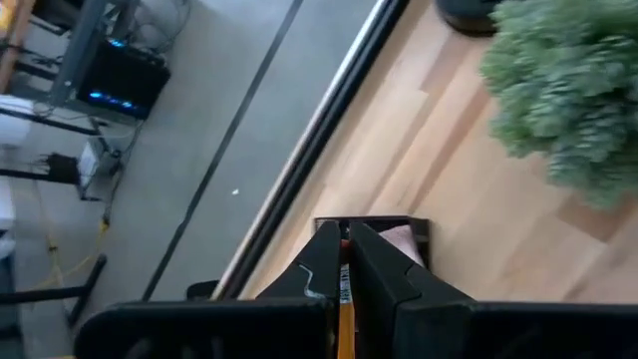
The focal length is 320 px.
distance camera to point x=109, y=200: 2.7m
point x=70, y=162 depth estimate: 2.8m
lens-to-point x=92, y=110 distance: 2.4m
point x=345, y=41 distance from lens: 1.5m
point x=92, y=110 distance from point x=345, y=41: 2.1m
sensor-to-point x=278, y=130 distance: 1.7m
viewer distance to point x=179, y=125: 2.3m
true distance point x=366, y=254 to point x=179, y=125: 2.4m
